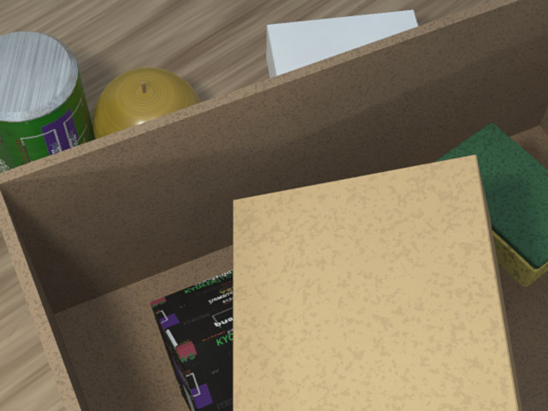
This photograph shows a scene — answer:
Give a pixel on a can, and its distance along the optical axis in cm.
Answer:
[39,99], 62.0 cm

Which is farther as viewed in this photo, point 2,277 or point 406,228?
point 2,277

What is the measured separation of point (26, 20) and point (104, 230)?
274 millimetres

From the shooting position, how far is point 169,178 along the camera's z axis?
1.918ft

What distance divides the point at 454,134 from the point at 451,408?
0.911 feet

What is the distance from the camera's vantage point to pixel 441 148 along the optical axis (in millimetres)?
708

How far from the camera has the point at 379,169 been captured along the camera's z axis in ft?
2.277

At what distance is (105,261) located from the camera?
63.3 cm

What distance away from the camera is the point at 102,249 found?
61.9 centimetres

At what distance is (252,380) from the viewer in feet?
1.665

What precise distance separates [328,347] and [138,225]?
0.169 meters

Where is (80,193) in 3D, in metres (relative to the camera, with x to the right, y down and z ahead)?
(-0.110, -0.007, 0.558)

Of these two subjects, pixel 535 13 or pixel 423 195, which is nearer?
pixel 423 195

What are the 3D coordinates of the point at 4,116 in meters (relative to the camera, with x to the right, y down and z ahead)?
(-0.170, -0.056, 0.616)

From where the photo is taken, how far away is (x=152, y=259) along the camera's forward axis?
0.658m

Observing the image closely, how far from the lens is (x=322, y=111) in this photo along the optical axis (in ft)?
1.959

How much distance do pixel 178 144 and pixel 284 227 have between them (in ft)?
0.254

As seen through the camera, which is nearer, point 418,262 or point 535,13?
point 418,262
